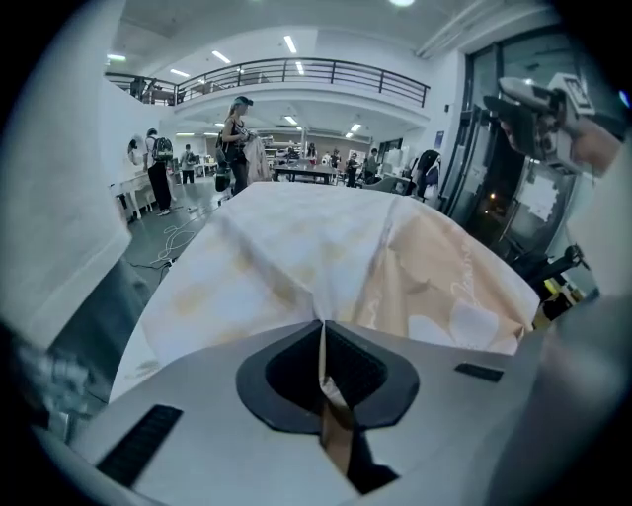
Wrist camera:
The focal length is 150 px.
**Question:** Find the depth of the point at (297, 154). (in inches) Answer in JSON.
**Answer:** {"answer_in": 149.2}

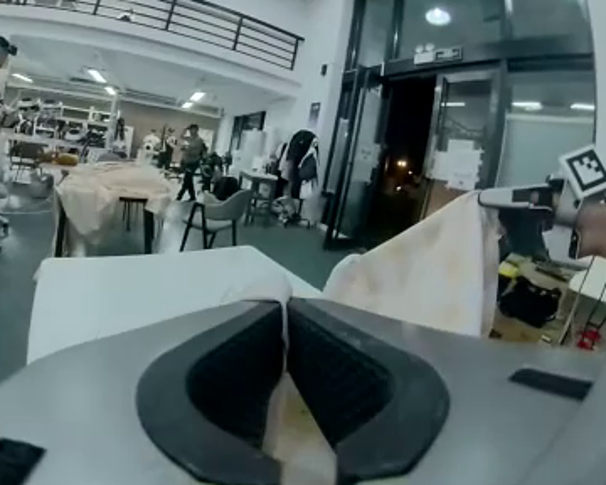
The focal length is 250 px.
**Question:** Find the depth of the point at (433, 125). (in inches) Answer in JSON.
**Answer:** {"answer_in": 101.8}

